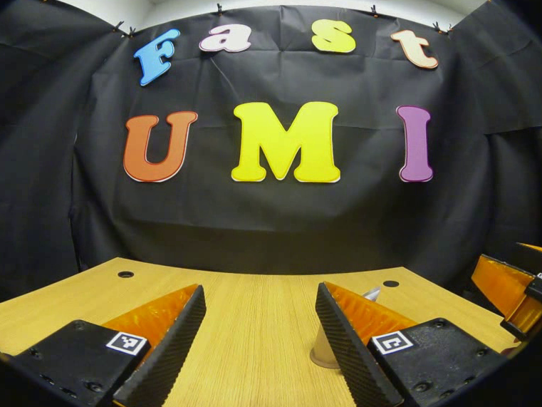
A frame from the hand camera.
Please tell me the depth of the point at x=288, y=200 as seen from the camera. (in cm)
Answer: 51.1
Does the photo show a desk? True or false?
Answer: True
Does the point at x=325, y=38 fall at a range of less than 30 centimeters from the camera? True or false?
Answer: False
